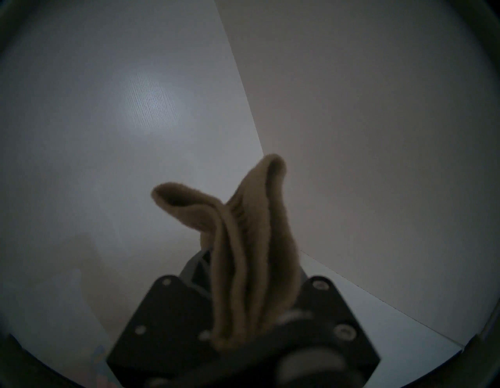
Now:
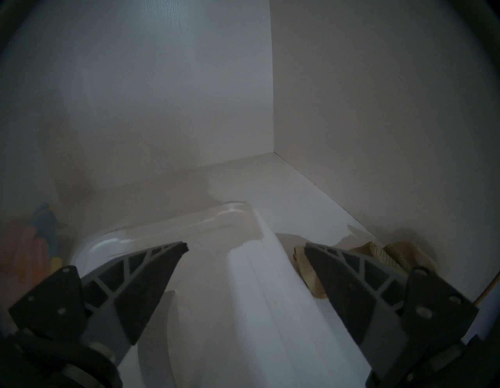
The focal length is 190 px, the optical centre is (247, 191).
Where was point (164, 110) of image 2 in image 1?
[188, 236]
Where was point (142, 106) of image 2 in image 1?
[168, 236]
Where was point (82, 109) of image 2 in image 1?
[112, 249]
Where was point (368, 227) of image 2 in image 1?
[395, 306]
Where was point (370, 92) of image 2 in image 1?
[365, 206]
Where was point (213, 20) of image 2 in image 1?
[215, 154]
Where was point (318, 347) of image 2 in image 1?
out of view
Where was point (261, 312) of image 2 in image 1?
out of view
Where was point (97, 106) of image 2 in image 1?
[126, 245]
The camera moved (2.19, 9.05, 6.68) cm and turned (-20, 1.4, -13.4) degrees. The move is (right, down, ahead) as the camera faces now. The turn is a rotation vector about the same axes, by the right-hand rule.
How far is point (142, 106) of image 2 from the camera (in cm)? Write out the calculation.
Same point in image 1: (168, 236)
Lens distortion: too large to triangulate
Estimated depth ≈ 39.2 cm
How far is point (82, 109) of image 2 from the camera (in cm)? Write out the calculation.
Same point in image 1: (112, 249)
Lens distortion: too large to triangulate
Estimated depth ≈ 34.9 cm
